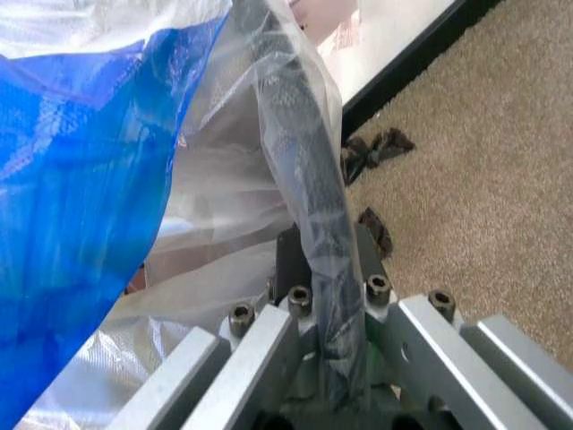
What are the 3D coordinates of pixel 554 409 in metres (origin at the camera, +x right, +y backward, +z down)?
(0.054, -0.058, 0.029)

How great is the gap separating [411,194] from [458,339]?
387 millimetres

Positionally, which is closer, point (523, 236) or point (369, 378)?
point (369, 378)

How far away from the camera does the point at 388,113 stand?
47.4 cm

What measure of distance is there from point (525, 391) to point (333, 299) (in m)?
0.04

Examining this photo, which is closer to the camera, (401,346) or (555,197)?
(401,346)

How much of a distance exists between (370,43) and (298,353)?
0.41 meters

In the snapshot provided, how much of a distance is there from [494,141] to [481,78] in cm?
7.6

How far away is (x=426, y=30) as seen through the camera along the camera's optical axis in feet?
1.36

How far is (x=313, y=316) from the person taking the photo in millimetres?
89

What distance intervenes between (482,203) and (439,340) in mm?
371

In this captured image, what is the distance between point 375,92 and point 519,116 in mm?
189

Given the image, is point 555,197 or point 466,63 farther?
point 466,63

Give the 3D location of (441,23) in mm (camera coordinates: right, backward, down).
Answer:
(228, -414, -209)

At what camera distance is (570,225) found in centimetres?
31.2

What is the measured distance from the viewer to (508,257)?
1.108ft

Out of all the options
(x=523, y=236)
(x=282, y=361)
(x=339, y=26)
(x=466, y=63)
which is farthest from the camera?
(x=466, y=63)

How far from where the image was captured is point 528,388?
0.201 feet

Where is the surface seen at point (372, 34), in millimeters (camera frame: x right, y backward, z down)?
(123, -402, -191)

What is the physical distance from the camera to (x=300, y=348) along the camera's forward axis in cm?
8.6

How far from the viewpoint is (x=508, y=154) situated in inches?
14.29

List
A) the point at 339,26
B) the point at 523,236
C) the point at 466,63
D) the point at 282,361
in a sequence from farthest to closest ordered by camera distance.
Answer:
the point at 466,63, the point at 523,236, the point at 339,26, the point at 282,361

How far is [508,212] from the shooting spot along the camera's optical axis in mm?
348
